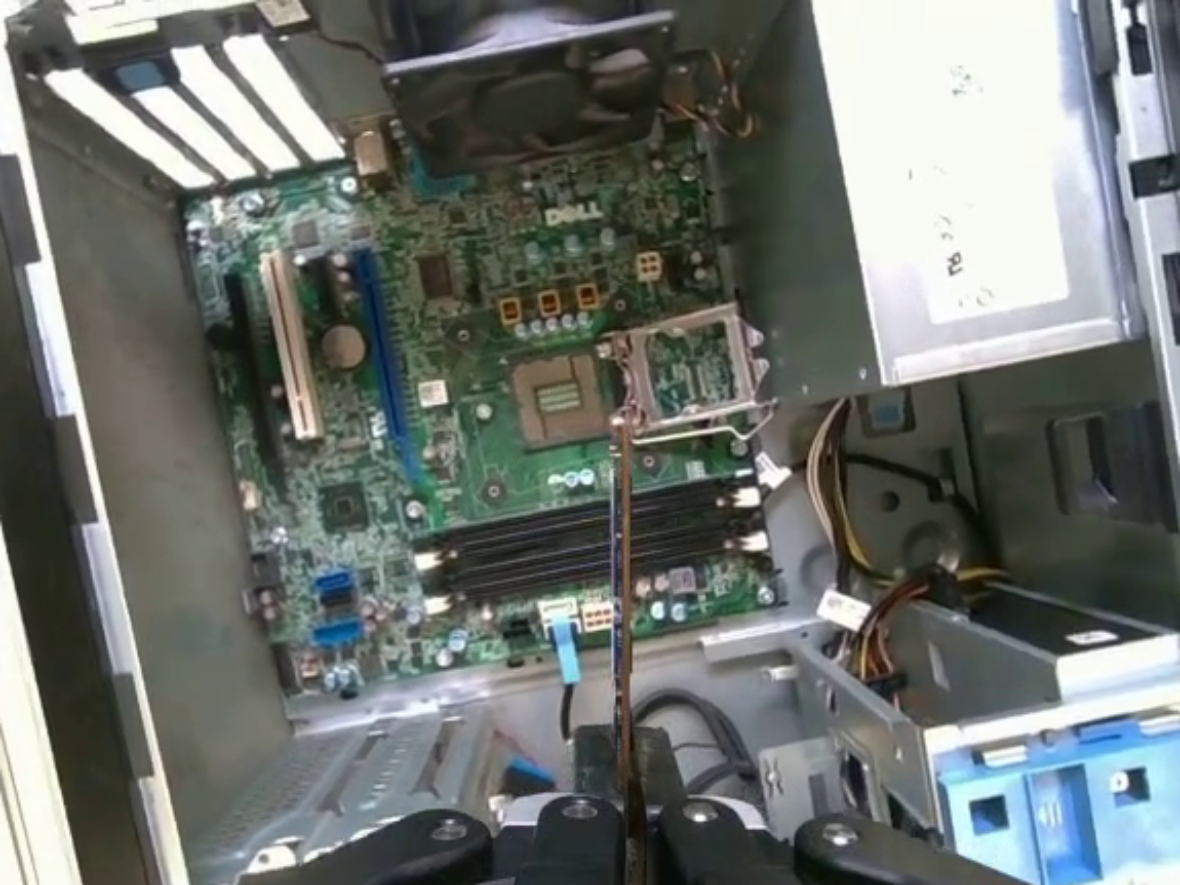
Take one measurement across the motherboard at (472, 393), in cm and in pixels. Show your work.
Real span: about 24.5 cm
Endpoints: (229, 434), (747, 347)
Span in pixels = sqrt((747 - 229)^2 + (434 - 347)^2) = 525 px
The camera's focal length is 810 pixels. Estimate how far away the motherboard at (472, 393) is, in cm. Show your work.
Distance = focal length * real span / span in pixels = 810 * 24.5 / 525 = 37.8 cm
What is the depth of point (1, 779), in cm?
41.1
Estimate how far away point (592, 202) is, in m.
0.381
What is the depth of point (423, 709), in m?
0.399
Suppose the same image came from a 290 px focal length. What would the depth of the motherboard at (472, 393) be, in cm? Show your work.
Distance = focal length * real span / span in pixels = 290 * 24.5 / 525 = 13.5 cm
